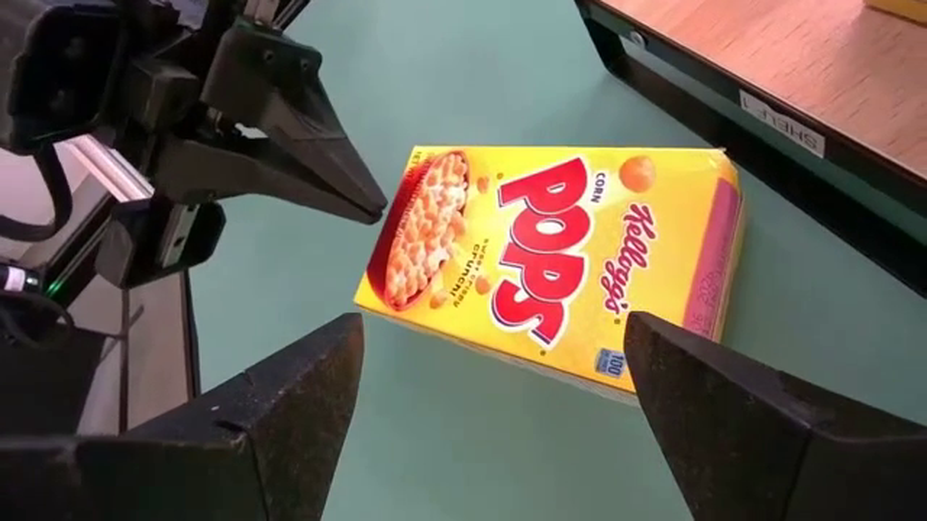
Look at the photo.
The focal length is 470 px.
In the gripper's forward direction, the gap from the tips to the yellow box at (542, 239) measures 5.0cm.
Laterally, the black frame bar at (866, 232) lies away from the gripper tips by 10.9cm to the right.
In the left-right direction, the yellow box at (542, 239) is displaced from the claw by 1.6cm to the right.
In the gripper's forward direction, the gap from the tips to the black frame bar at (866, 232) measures 3.5cm.
